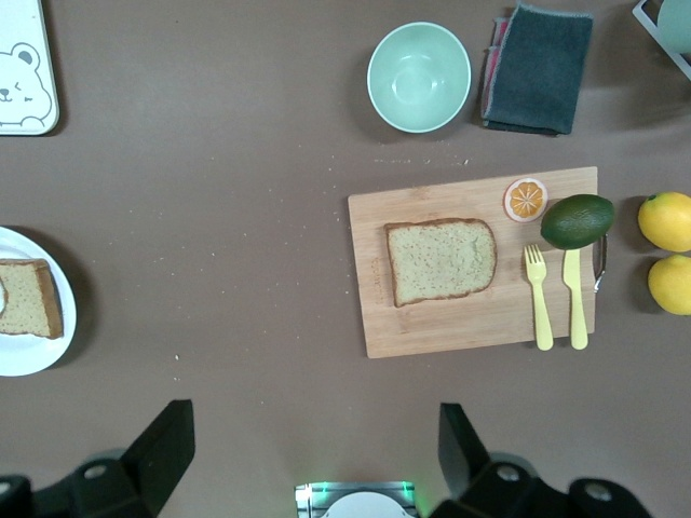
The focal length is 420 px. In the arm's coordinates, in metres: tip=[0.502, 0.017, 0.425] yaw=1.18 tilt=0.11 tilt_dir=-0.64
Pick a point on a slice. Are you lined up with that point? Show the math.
Slice: pixel (439, 258)
Going straight down, the gripper lands at: (345, 236)
Gap right in the picture ≈ 0.127 m
Gap up in the picture ≈ -0.025 m
Picture right, in the arm's axes = (cos(yaw), sin(yaw)) = (cos(1.18), sin(1.18)) = (0.381, 0.925)
Picture up, in the arm's axes = (-sin(yaw), cos(yaw)) = (-0.925, 0.381)
Move = gap right × picture right + gap up × picture up = 0.127 × (0.381, 0.925) + (-0.025) × (-0.925, 0.381) = (0.072, 0.108) m
New position = tip + move = (0.502, 0.017) + (0.072, 0.108) = (0.574, 0.125) m
Distance to move = √(0.072² + 0.108²) = 0.130 m
Lined up (within 0.02 m)? 0.130 ≥ 0.02, so no
